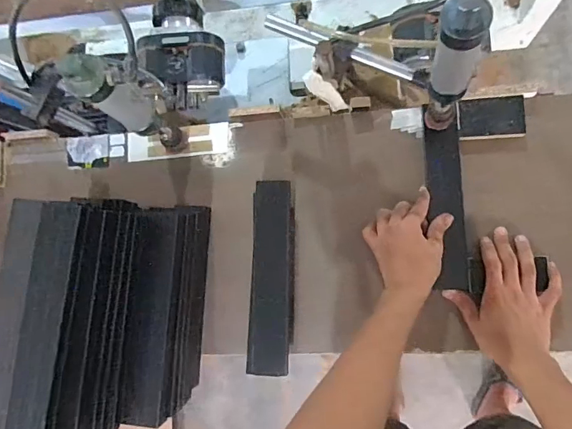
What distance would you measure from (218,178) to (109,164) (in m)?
0.201

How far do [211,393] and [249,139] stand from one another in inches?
46.40

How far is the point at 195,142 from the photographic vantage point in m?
0.732

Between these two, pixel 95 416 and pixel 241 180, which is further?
pixel 241 180

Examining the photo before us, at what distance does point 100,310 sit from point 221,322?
0.217m

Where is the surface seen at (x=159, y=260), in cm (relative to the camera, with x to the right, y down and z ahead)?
(-17.2, 6.3, 59.2)

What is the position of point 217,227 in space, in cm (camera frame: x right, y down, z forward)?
(-11.4, 2.1, 71.7)

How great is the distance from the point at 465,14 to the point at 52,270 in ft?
1.668

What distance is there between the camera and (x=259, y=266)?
0.654 m

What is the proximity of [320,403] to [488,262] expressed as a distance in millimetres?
338

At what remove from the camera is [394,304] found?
53.7cm

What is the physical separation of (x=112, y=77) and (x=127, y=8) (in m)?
0.478

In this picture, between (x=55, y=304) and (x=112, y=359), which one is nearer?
(x=55, y=304)

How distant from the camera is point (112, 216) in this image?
0.549m

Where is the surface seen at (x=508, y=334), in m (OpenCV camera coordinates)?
(0.301, 0.162, 0.559)

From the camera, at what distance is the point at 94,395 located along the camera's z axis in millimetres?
532

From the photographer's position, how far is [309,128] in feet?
2.274

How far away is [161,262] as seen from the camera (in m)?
0.591

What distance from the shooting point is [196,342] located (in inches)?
26.58

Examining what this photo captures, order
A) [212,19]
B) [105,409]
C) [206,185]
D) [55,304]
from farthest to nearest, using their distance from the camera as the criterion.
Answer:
[212,19] → [206,185] → [105,409] → [55,304]

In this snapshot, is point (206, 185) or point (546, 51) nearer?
point (206, 185)

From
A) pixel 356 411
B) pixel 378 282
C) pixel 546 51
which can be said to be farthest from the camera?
pixel 546 51

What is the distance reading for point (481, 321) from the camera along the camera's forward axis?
58.8 centimetres
